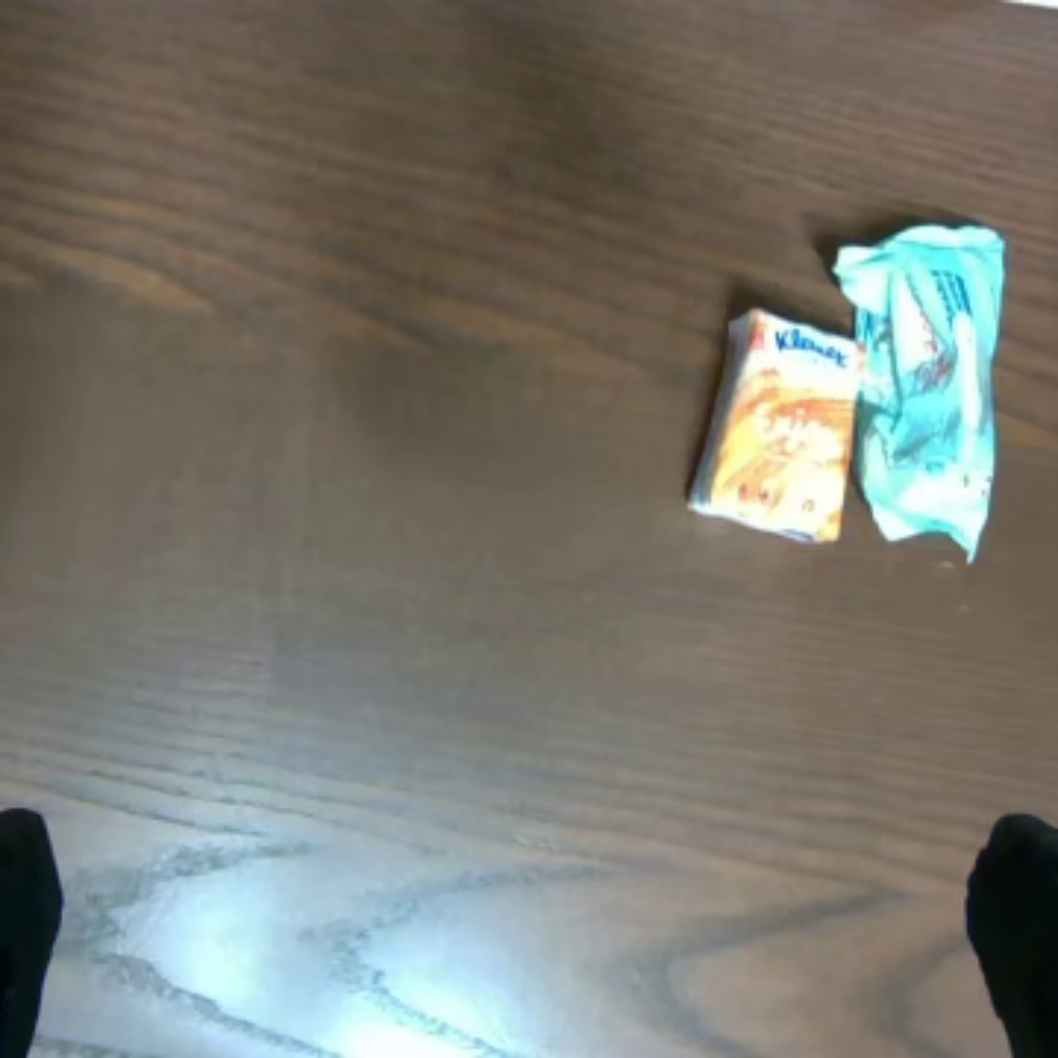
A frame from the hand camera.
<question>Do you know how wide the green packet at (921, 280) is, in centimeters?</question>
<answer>~4.6 cm</answer>
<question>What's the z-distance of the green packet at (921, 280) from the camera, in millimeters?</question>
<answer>~336 mm</answer>
